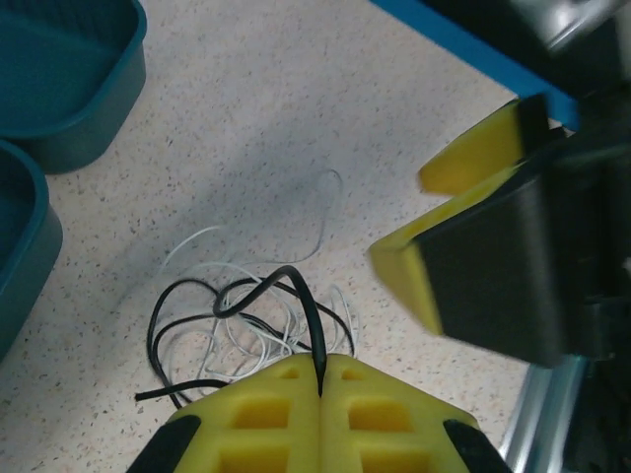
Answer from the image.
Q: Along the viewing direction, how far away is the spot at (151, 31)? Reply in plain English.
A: The spot at (151, 31) sits about 14.9 inches away.
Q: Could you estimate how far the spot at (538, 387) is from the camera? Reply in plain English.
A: That's 12.1 inches.
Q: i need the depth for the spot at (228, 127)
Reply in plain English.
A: That's 13.8 inches.
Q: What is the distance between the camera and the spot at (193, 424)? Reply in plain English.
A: 2.4 inches.
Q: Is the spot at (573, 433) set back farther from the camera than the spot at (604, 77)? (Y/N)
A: N.
